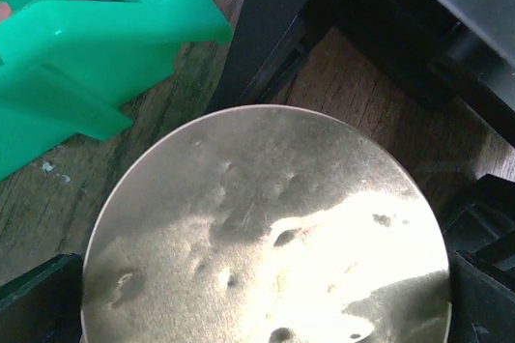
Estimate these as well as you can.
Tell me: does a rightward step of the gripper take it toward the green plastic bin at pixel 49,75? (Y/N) N
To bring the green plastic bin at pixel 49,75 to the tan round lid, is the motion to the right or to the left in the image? Right
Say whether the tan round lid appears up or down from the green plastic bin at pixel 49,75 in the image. Down
